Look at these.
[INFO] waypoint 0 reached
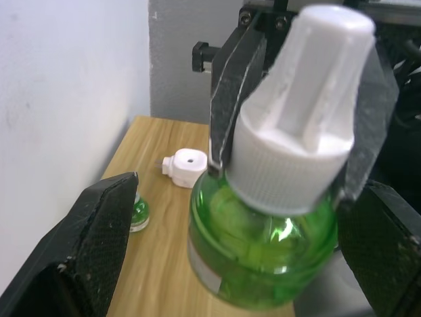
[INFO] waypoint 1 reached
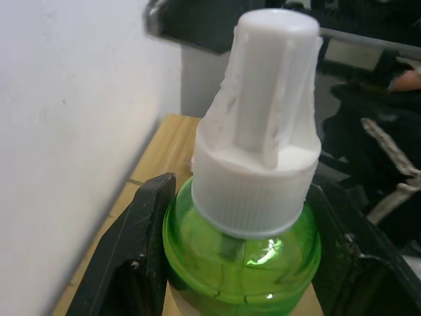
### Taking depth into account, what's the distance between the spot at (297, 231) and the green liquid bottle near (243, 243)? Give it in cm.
1.5 cm

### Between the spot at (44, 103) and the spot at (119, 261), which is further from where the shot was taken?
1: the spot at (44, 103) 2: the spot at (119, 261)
1

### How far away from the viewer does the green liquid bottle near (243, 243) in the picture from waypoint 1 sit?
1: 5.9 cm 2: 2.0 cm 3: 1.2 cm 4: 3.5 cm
1

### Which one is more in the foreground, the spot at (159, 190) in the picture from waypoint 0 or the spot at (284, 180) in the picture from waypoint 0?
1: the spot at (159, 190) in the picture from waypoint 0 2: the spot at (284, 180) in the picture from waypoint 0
2

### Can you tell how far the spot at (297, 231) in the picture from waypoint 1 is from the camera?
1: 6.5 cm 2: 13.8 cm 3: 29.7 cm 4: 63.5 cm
1

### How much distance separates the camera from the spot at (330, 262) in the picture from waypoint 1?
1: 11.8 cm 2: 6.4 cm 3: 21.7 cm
2

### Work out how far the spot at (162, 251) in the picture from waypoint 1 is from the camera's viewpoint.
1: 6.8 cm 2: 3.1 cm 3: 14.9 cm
1

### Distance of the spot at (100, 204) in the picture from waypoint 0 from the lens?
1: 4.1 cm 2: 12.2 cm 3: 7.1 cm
3

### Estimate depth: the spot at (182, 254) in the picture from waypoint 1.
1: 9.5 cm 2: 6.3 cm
2

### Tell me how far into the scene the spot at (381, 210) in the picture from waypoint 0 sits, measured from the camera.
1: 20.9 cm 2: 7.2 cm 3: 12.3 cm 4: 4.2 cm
2

